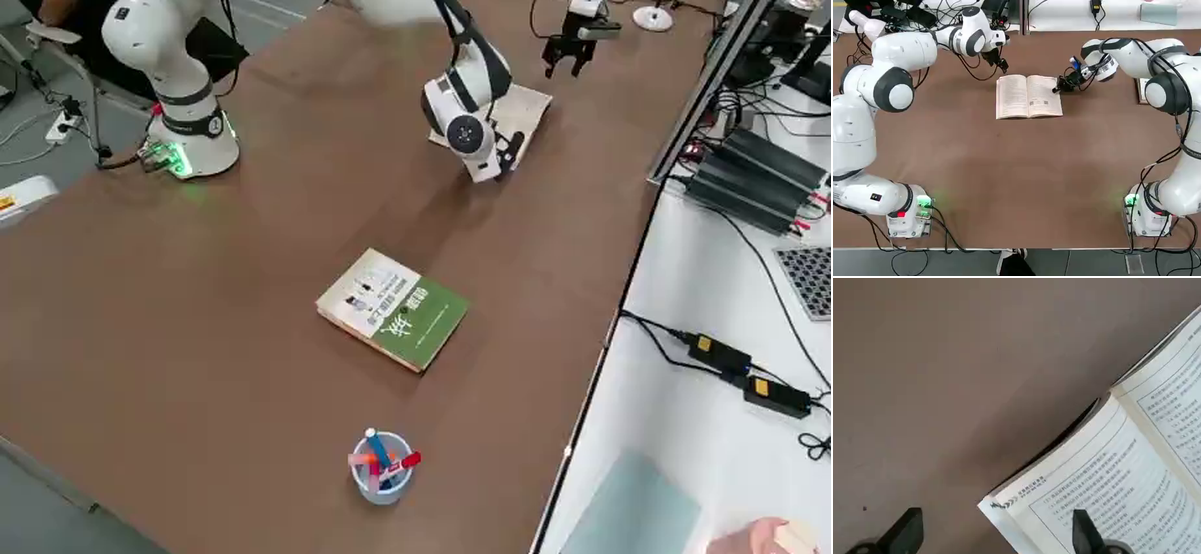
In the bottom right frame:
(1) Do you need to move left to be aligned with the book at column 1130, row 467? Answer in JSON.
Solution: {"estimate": false}
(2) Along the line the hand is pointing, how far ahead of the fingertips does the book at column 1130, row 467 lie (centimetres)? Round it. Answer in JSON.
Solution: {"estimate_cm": 6}
